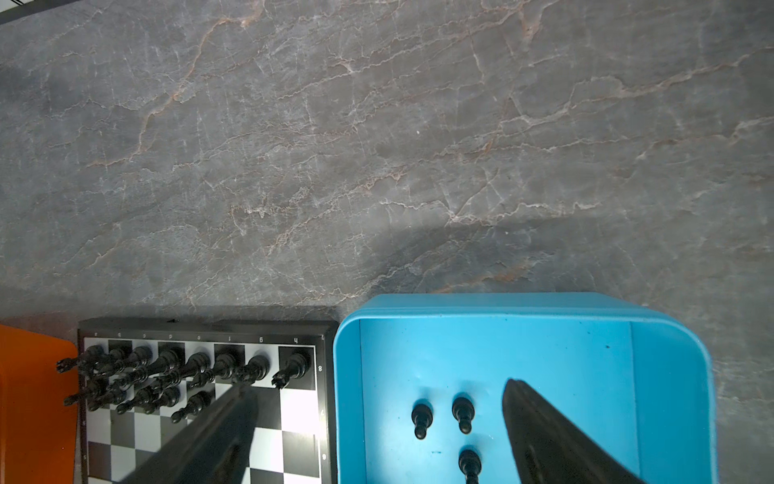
**For a narrow frame that holds only half the photo, left or right, which half should go in so the part of the blue tray near (611, 360) is excluded?
[A] right
[B] left**
[B] left

**Which image half, right or left, should the arm drop a lid in so it is on the other side from the part of the blue tray near (611, 360)?
[A] left
[B] right**
[A] left

